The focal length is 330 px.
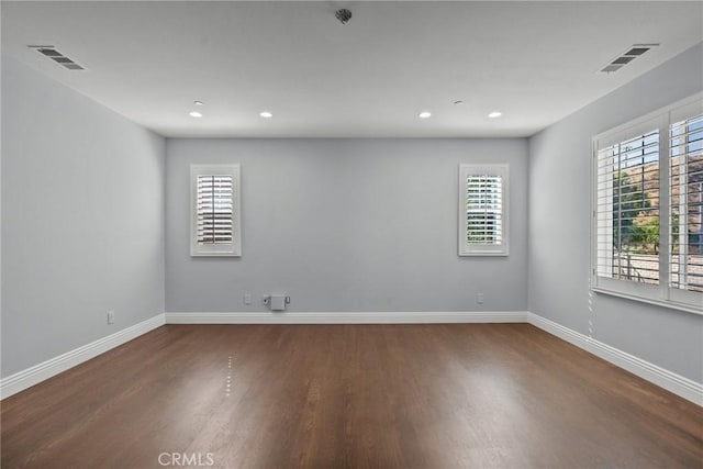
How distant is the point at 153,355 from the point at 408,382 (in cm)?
270

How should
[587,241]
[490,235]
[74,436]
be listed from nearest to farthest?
[74,436], [587,241], [490,235]

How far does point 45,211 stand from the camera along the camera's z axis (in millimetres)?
2945

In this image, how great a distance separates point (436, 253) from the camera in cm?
482

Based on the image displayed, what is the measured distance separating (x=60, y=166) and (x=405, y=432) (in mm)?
3768

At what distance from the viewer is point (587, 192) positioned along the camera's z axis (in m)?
3.68

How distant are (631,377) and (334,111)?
3895 mm

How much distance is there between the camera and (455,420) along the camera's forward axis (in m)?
2.25

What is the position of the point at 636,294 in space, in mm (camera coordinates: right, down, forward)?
(2599, 551, 3008)

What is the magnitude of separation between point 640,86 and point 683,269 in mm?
1662

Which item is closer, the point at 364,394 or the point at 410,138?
the point at 364,394

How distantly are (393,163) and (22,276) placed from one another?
4185 mm

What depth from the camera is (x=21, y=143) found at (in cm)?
273

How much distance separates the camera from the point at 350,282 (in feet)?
15.8

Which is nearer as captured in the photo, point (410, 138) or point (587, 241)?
point (587, 241)

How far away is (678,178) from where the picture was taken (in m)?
2.63

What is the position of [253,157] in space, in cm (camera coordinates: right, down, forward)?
(-144, -112, 482)

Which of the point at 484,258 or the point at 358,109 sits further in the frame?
the point at 484,258

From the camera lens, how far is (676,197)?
8.68 ft

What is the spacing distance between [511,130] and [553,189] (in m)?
0.97

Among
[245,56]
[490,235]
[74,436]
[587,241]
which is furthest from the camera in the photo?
[490,235]

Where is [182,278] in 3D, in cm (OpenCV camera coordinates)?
(-246, 64, 482)

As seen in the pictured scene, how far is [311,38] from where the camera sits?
7.84 ft
